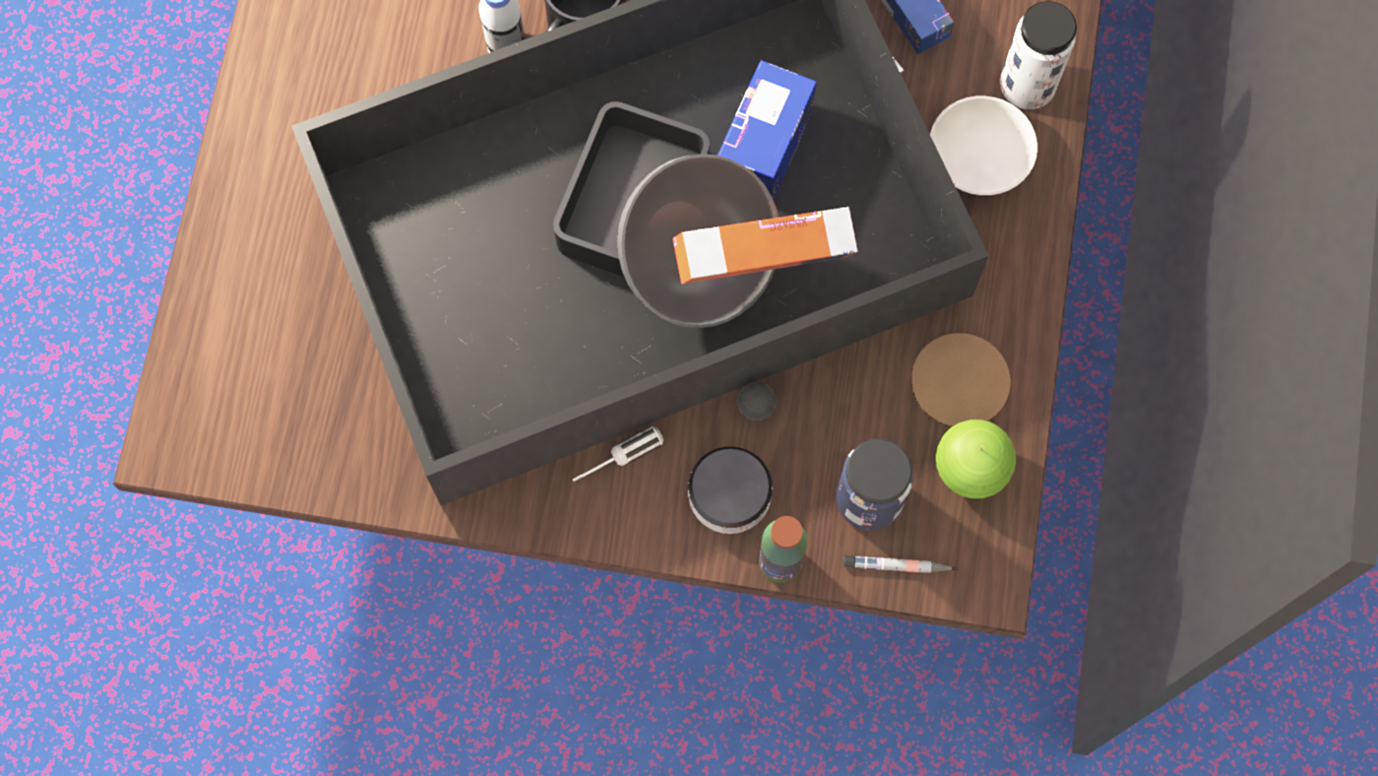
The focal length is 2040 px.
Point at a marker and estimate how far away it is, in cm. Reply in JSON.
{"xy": [894, 564], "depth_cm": 206.1}
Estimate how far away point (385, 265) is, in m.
2.165
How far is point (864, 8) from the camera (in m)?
2.123
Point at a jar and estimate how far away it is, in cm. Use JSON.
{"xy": [1038, 55], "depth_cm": 209.9}
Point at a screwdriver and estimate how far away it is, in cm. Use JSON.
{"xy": [632, 448], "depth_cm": 208.6}
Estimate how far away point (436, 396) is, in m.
2.122
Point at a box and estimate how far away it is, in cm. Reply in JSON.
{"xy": [770, 123], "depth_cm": 212.8}
